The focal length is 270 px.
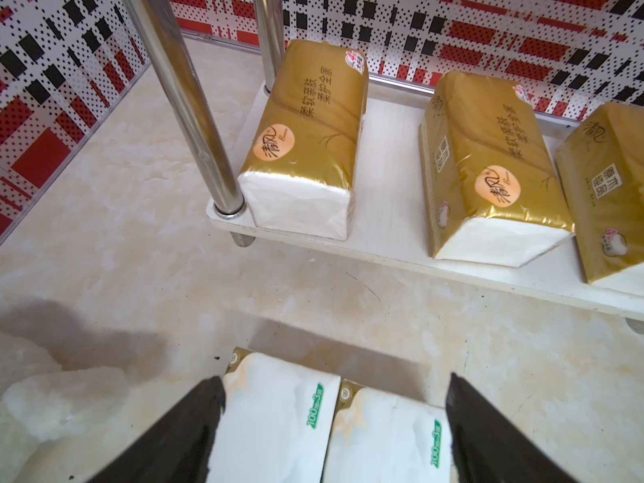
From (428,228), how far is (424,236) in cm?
1.0

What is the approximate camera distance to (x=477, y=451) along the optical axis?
7.2 cm

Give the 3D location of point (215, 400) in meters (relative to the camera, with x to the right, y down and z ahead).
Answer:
(-0.038, 0.053, 0.098)

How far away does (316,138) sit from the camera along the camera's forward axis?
19.1cm

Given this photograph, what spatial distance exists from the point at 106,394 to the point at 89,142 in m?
0.315

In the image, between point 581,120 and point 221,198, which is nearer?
point 221,198

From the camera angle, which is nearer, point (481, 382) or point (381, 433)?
point (381, 433)

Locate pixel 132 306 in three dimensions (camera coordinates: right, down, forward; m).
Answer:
(-0.189, 0.061, 0.279)

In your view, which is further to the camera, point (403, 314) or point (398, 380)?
point (403, 314)

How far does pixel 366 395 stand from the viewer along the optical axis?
20.9cm

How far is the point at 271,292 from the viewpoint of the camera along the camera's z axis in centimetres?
29.3

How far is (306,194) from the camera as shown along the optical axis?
19.1cm

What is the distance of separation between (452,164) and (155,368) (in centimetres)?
31.3

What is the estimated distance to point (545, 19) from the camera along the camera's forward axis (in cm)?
38.3

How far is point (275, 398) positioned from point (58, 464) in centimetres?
18.7

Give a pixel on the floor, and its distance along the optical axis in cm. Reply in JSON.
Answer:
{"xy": [129, 251], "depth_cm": 30.3}

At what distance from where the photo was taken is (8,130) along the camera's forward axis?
335mm

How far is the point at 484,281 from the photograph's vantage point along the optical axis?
245mm
